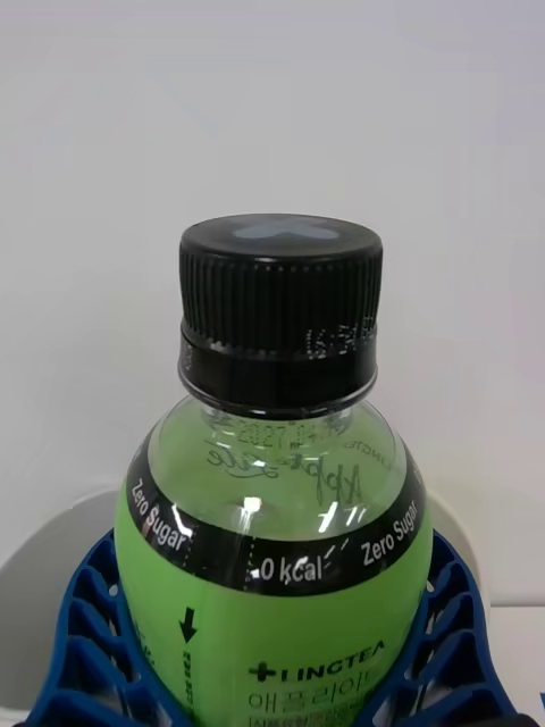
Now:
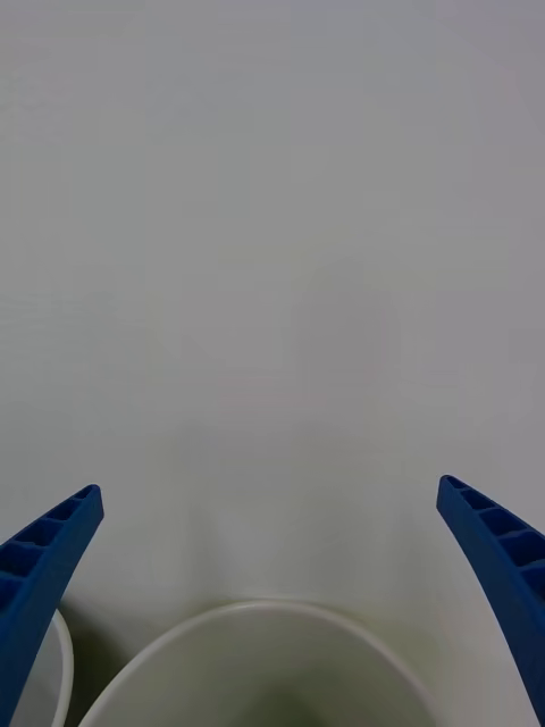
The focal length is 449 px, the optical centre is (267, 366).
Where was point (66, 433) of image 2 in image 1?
[167, 376]
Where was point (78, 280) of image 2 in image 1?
[162, 265]
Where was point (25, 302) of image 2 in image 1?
[127, 287]
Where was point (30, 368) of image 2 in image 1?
[136, 333]
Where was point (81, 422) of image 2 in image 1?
[176, 366]
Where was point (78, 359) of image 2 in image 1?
[170, 322]
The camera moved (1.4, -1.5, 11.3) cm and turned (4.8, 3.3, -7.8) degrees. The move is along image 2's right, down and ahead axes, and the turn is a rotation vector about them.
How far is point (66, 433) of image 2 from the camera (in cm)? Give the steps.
Same point in image 1: (167, 376)
Lens distortion: small
Without the rotation = (167, 376) rotated by (-4.8, -3.3, 7.8) degrees = (136, 398)
Shift in x = 136 - 66 = 70 px
Pixels from centre = 136 - 267 = -131 px
Depth = (focal length × move right - pixels from centre × move ahead) / shift = (449 × 1.4 - (-131) × 11.3) / 70 = (628.6 - (-1480.3)) / 70 = 2108.9 / 70 = 30.1 cm
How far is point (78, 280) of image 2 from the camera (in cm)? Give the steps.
Same point in image 1: (162, 265)
Lens distortion: small
Without the rotation = (162, 265) rotated by (-4.8, -3.3, 7.8) degrees = (149, 288)
Shift in x = 149 - 78 = 71 px
Pixels from centre = 149 - 267 = -118 px
Depth = (focal length × move right - pixels from centre × move ahead) / shift = (449 × 1.4 - (-118) × 11.3) / 71 = (628.6 - (-1333.4)) / 71 = 1962 / 71 = 27.6 cm
